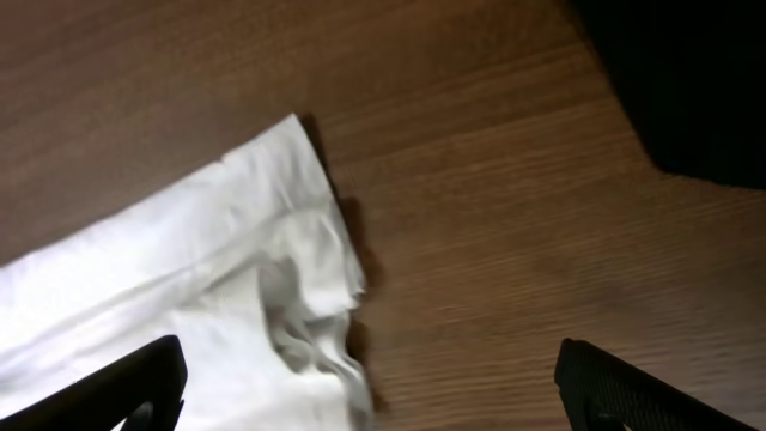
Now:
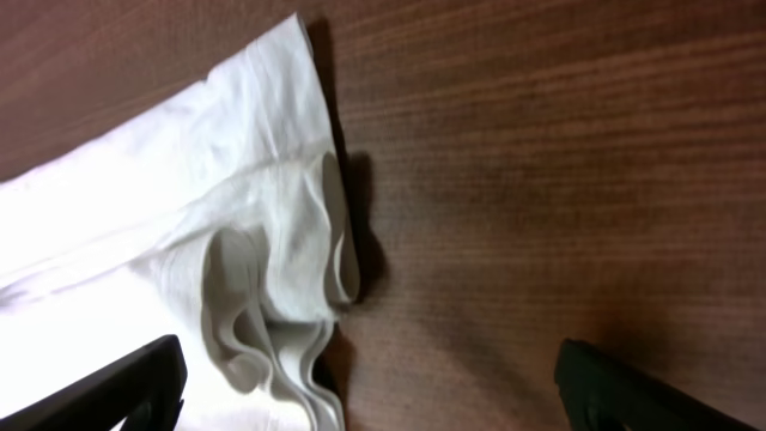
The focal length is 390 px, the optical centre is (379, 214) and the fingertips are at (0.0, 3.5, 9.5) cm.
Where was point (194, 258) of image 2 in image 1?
[249, 284]
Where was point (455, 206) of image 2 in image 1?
[416, 220]
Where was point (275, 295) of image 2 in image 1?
[310, 300]
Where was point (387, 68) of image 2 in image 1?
[359, 143]
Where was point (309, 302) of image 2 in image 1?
[336, 298]
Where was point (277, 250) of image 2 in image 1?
[306, 269]
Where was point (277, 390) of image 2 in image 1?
[320, 366]
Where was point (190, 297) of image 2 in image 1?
[252, 313]
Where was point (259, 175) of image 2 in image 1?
[281, 221]
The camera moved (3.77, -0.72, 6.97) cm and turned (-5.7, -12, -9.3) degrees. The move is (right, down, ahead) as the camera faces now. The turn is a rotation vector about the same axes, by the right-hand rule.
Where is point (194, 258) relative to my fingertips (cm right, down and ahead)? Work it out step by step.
Same point in image 1: (249, 284)
Lens distortion: small
Corrected for the turn = (249, 284) rotated by (5.7, 12, 9.3) degrees = (330, 228)
Parallax in x = 330 − 194 = 136 px
Pixels from centre = 330 − 379 = -49 px
Depth = (focal length × move right − pixels from centre × move ahead) / parallax = (390 × 3.77 − (-49) × 6.97) / 136 = (1470.3 − (-341.53)) / 136 = 1811.83 / 136 = 13.3 cm
Right of the camera = (x − centre x) × depth / focal length = (194 − 379) × 13.3 / 390 = -6.3 cm
Down from the camera = (y − centre y) × depth / focal length = (258 − 214) × 13.3 / 390 = 1.5 cm
Offset = (right, down, depth) − fingertips = (-6.3, 1.5, 13.3) − (0.0, 3.5, 9.5) = (-6.3, -2.0, 3.8) cm
Between the fingers? no
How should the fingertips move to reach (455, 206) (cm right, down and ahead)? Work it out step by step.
Same point in image 1: (416, 220)
Lens distortion: small
Corrected for the turn = (416, 220) rotated by (5.7, 12, 9.3) degrees = (503, 194)
Parallax in x = 503 − 455 = 48 px
Pixels from centre = 503 − 379 = 124 px
Depth = (focal length × move right − pixels from centre × move ahead) / parallax = (390 × 3.77 − 124 × 6.97) / 48 = (1470.3 − 864.28) / 48 = 606.02 / 48 = 12.6 cm
Right of the camera = (x − centre x) × depth / focal length = (455 − 379) × 12.6 / 390 = 2.5 cm
Down from the camera = (y − centre y) × depth / focal length = (206 − 214) × 12.6 / 390 = -0.3 cm
Offset = (right, down, depth) − fingertips = (2.5, -0.3, 12.6) − (0.0, 3.5, 9.5) = (2.5, -3.8, 3.1) cm
Between the fingers? no
